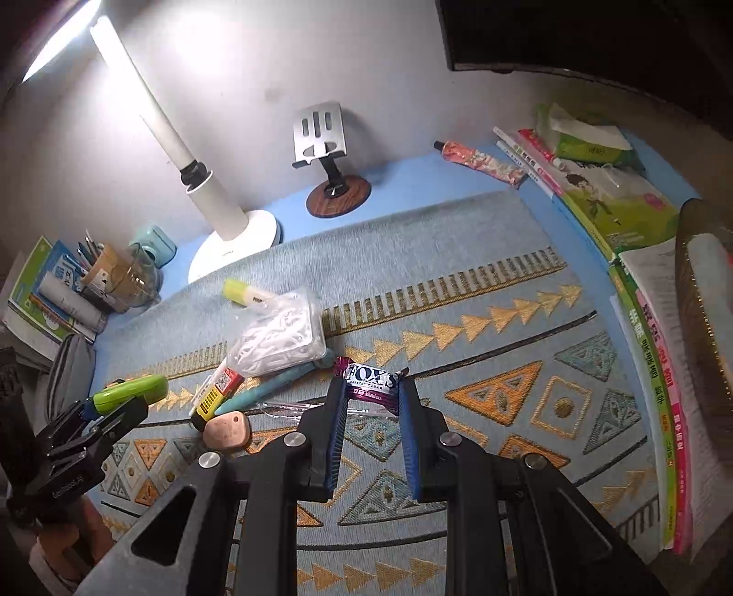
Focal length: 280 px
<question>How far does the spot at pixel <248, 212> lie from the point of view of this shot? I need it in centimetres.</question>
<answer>38.8 centimetres</answer>
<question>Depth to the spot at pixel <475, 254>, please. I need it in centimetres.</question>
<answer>26.9 centimetres</answer>
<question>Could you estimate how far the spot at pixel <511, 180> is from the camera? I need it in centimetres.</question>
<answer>30.5 centimetres</answer>
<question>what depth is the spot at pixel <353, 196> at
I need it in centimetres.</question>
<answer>35.4 centimetres</answer>
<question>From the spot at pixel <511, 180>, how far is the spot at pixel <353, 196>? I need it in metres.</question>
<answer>0.212 metres</answer>
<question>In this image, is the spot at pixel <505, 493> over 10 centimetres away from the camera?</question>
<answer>no</answer>
